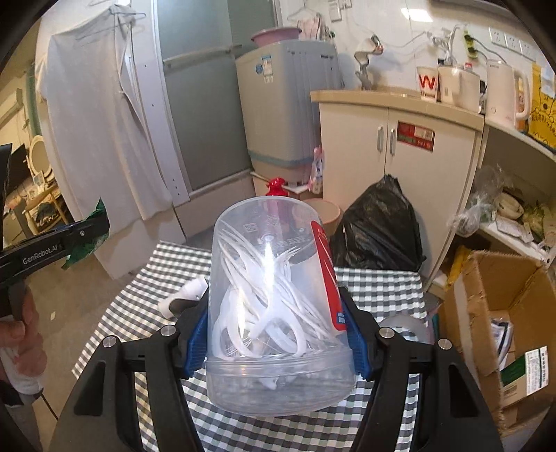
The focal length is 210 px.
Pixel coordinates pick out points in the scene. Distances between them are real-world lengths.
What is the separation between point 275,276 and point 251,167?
148.2cm

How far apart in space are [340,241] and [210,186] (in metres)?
0.92

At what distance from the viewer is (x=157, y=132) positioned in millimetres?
978

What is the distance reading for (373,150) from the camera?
29.84 inches

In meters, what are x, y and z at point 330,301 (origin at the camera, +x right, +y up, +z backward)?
(0.023, -0.030, -0.089)

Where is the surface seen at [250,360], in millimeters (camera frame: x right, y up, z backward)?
(-10, -46, -69)

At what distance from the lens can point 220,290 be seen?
93 millimetres

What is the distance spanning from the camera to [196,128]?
3.696 ft

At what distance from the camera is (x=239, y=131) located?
129.5cm

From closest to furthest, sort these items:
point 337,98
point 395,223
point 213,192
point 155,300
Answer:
point 155,300 → point 395,223 → point 337,98 → point 213,192

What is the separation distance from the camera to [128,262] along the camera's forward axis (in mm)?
1161

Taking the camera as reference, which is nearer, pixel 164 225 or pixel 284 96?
pixel 284 96

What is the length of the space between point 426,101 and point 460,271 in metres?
0.70

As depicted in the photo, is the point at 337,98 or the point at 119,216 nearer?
the point at 337,98

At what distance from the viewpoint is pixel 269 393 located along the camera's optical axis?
0.06 meters

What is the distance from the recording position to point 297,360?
6.9 cm

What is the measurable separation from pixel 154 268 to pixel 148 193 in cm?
81.8
